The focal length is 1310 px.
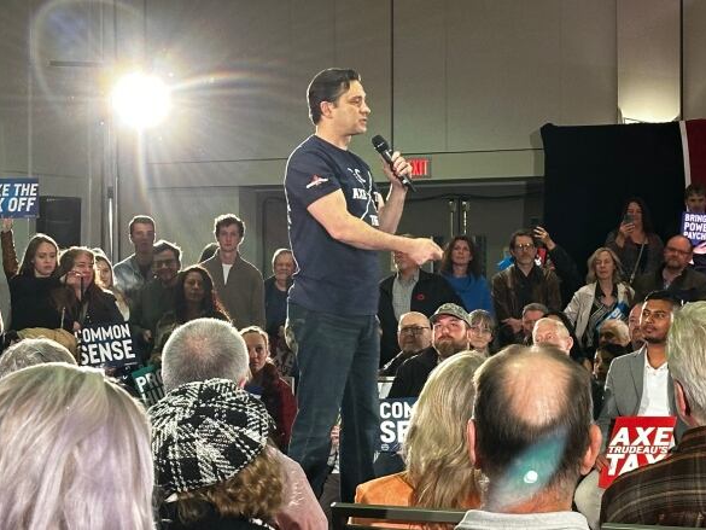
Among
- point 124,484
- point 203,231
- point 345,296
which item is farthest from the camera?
point 203,231

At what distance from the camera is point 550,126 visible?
40.1 feet

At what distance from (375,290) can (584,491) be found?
121 cm

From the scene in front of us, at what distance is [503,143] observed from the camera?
1280 cm

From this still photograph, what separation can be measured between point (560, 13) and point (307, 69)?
9.09 feet

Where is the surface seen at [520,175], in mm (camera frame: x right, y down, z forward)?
(1616, -860, 12665)

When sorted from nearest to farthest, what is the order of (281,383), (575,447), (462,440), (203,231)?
(575,447) → (462,440) → (281,383) → (203,231)

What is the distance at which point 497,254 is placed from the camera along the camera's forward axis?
13344 mm

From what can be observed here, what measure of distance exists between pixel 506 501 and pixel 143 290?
6.78 m

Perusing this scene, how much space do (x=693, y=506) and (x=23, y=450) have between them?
1.67 m

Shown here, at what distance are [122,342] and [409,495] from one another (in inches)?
144

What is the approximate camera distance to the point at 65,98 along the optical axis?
44.5ft

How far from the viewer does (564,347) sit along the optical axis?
681cm

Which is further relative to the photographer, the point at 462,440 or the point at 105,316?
the point at 105,316

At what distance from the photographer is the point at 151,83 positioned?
44.8 ft

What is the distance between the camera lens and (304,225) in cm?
414

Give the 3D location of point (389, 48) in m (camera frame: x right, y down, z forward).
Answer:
(0.37, -2.19, 13.34)

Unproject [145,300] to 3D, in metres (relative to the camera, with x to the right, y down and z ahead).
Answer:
(-1.33, 0.23, 8.45)

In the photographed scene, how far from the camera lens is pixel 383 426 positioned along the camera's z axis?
4996mm

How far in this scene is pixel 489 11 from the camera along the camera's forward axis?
1284cm

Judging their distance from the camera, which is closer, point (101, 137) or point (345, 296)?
point (345, 296)

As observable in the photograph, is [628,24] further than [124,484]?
Yes

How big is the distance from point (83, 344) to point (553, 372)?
192 inches
